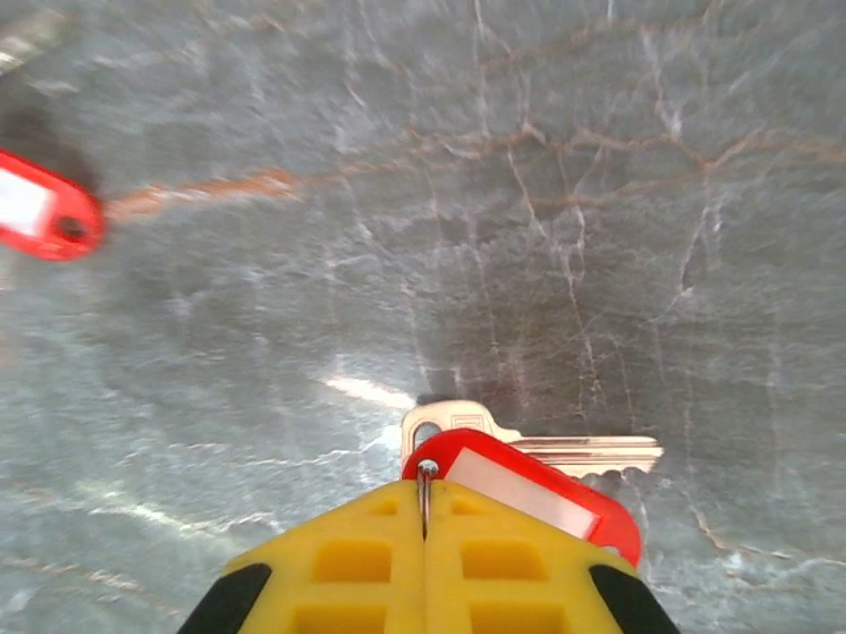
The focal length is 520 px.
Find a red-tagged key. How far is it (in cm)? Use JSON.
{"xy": [471, 458], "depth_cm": 10.0}
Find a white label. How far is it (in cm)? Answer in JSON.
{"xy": [24, 201], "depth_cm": 11.6}
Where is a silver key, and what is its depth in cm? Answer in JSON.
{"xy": [579, 456], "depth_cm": 11.0}
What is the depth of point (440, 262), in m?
0.11
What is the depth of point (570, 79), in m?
0.09
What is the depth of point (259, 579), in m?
0.06
